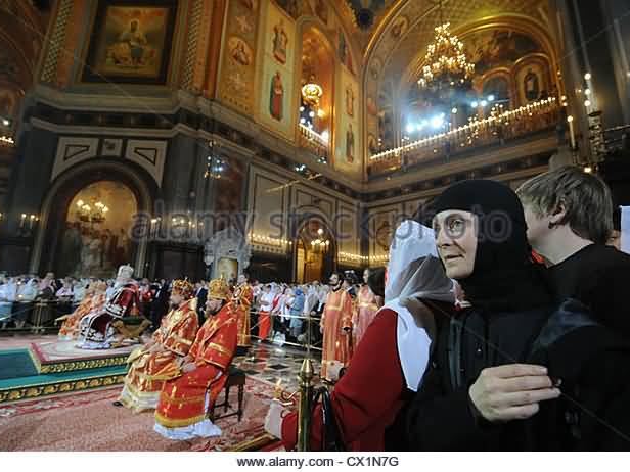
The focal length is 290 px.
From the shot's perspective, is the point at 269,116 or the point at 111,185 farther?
the point at 269,116

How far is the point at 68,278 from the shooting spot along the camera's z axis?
7.77 metres

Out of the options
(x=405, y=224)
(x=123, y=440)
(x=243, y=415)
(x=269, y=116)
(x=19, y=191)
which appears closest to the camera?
(x=405, y=224)

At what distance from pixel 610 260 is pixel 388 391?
695 millimetres

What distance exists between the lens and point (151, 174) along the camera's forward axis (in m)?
8.49

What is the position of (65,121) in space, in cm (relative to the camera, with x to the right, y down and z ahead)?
(-736, -341, 864)

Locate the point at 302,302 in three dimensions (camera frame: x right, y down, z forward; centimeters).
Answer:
(-32, 170, 733)

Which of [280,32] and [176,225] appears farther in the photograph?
[280,32]

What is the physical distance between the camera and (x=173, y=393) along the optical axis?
2.45 meters

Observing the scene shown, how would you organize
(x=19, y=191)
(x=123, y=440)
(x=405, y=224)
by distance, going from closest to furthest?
(x=405, y=224), (x=123, y=440), (x=19, y=191)

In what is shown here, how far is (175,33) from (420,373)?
1221 cm

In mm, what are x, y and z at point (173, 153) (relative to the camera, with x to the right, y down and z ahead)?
(-4144, -2414, 8507)

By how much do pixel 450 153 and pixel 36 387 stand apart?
46.6ft

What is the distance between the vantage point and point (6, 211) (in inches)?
303

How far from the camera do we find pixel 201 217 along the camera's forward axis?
333 inches

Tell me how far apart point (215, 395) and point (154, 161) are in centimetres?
800

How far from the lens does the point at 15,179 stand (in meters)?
7.91

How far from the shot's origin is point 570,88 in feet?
21.5

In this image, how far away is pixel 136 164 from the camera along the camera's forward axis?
28.2 feet

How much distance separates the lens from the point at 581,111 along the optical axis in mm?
5086

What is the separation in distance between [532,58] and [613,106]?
1379cm

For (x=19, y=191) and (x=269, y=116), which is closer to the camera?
(x=19, y=191)

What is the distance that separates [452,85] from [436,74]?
33.2 inches
